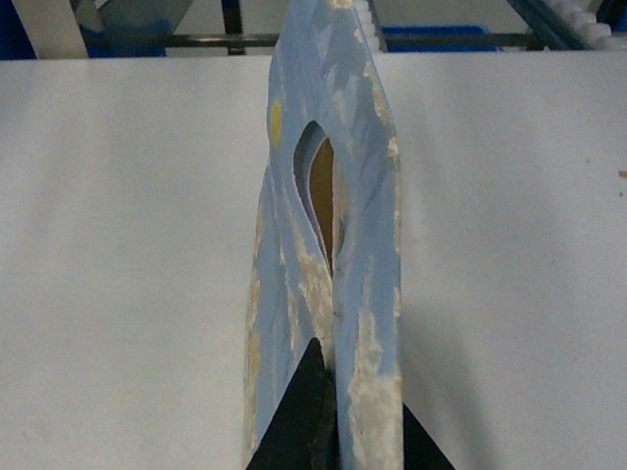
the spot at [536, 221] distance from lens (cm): 27.4
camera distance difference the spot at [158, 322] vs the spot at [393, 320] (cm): 16.5
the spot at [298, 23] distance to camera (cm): 11.5
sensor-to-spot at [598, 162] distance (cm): 29.9
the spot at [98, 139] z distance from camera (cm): 31.2
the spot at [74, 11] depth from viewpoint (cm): 33.6
